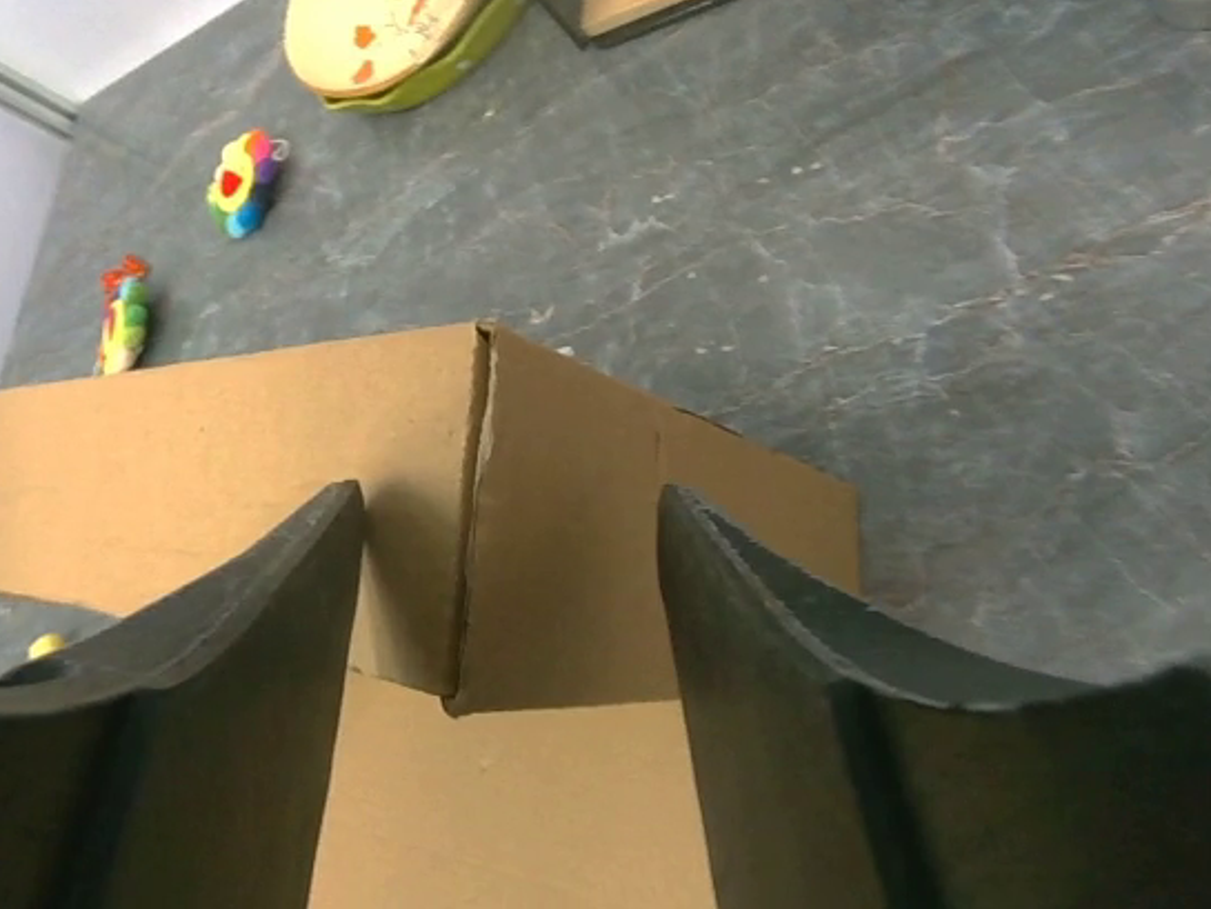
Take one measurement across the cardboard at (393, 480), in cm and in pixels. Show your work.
Real span ≈ 5.7 cm
Edge pixels: (351, 663), (429, 329)
Span in pixels = √((429 - 351)² + (663 - 329)²) = 343 px
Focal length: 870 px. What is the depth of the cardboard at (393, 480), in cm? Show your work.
Depth = focal length · real span / span in pixels = 870 · 5.7 / 343 = 14.5 cm
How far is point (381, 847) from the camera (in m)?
0.34
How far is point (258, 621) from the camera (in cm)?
9.0
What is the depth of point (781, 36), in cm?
35.2
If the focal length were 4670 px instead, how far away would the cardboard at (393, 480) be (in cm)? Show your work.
Depth = focal length · real span / span in pixels = 4670 · 5.7 / 343 = 77.6 cm
